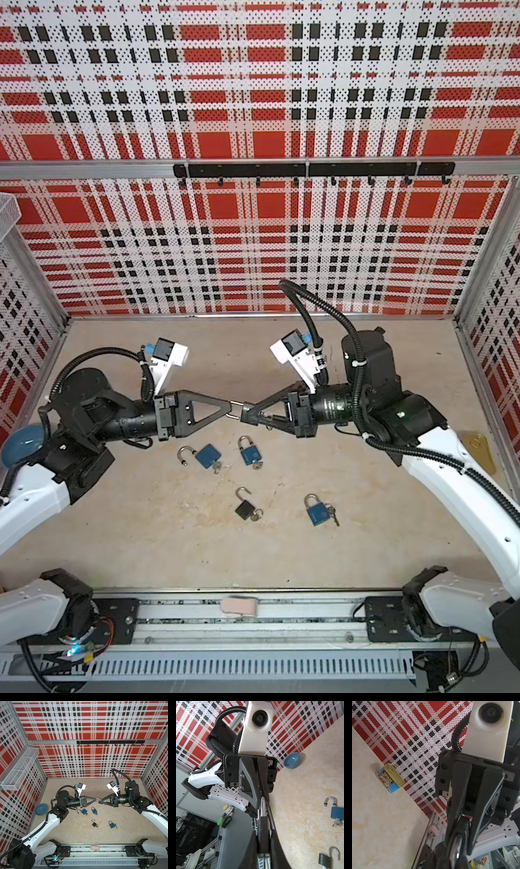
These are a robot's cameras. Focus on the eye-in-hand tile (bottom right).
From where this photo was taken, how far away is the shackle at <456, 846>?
About 9.9 centimeters
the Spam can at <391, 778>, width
About 9.3 centimeters
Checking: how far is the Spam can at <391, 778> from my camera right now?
About 60.3 centimeters
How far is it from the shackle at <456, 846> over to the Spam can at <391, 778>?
About 55.6 centimeters
